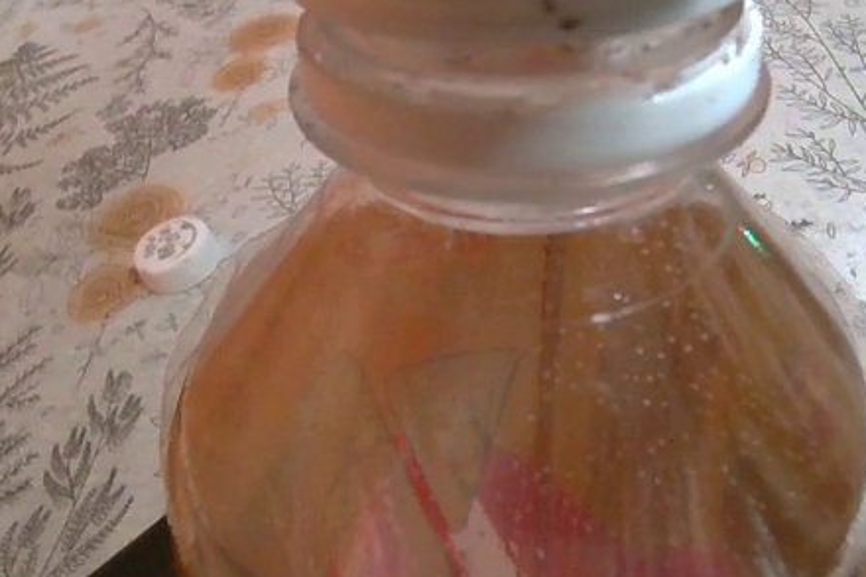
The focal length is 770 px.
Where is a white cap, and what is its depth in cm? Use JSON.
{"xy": [178, 253], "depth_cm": 28.3}
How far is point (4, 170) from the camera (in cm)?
36.5
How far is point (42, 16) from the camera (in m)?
0.488
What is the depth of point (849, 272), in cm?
24.5
